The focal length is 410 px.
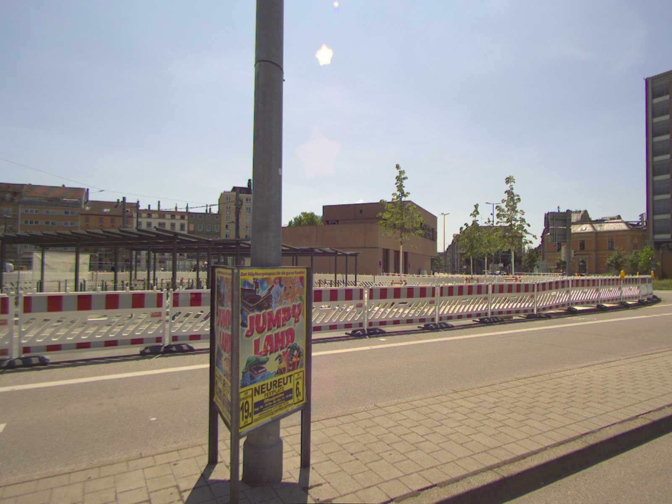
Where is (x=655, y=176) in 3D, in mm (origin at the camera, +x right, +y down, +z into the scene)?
(61247, -13975, 79275)

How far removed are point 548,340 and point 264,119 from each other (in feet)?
24.9

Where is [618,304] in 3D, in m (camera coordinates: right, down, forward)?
(11.14, 2.00, 16.28)

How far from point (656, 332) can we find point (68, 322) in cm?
1460

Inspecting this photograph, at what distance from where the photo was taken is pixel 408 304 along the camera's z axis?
15.9 m

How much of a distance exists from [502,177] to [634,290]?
7.53 m

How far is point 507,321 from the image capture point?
36.5ft

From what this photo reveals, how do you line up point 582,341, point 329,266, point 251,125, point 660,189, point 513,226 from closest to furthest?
point 251,125
point 582,341
point 513,226
point 329,266
point 660,189

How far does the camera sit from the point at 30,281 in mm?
17860

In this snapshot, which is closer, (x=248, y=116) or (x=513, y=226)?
(x=248, y=116)

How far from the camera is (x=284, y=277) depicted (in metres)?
2.55

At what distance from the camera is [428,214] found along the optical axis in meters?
46.9

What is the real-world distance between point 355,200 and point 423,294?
30.7 metres

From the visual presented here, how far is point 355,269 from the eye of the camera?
30601 millimetres

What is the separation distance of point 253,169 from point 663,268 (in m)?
84.7

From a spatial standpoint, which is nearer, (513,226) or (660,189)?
(513,226)

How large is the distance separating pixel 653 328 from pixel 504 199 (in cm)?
1172

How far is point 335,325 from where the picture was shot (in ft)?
30.3

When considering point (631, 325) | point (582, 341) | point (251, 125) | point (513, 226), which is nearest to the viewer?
point (251, 125)

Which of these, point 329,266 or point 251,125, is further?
point 329,266

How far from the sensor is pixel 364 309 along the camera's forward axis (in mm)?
13733

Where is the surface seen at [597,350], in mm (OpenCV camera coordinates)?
(4542, 1638, 7160)

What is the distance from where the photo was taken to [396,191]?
18465 millimetres
